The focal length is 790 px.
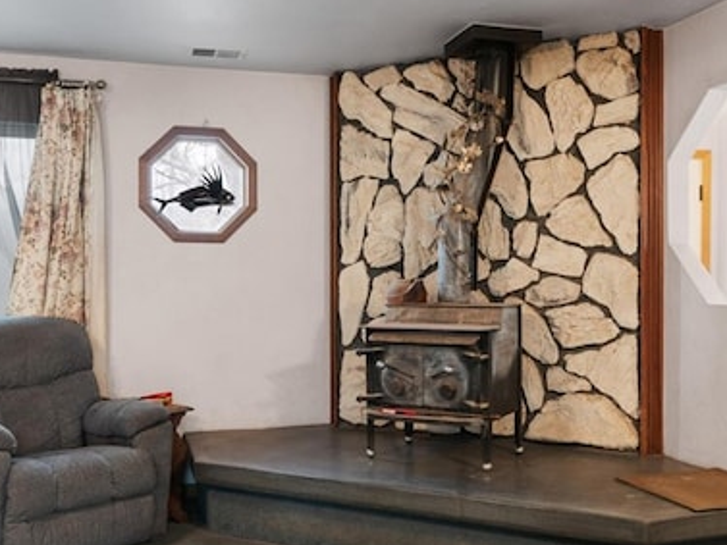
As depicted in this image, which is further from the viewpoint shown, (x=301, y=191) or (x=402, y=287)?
(x=301, y=191)

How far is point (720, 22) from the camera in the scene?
3.40 m

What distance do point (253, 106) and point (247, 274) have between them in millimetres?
961

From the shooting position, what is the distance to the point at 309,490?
3.38 metres

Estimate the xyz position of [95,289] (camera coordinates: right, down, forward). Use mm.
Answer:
(-1431, 94, 4230)

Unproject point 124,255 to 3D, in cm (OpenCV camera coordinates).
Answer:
(-131, -9, 435)

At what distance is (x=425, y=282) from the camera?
14.3 feet

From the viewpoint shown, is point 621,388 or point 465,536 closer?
point 465,536

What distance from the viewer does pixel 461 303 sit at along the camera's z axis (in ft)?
12.4

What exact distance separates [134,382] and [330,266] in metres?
1.28

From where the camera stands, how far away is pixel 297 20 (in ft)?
11.9

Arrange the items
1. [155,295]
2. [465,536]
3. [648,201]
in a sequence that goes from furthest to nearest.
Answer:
[155,295]
[648,201]
[465,536]

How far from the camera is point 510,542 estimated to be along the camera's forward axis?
3.01 meters

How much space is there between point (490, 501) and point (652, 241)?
5.02ft

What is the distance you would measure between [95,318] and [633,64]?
3.03 metres

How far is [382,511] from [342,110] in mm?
2341

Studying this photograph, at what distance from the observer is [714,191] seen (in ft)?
16.7

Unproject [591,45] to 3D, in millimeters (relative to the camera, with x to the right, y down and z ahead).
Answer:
(1115, -1113, 3874)

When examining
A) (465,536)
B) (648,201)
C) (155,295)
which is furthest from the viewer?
(155,295)

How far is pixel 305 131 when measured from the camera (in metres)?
4.63

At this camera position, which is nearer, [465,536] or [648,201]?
[465,536]

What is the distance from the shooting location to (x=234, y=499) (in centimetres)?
365

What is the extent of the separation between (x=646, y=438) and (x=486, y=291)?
1.08 meters
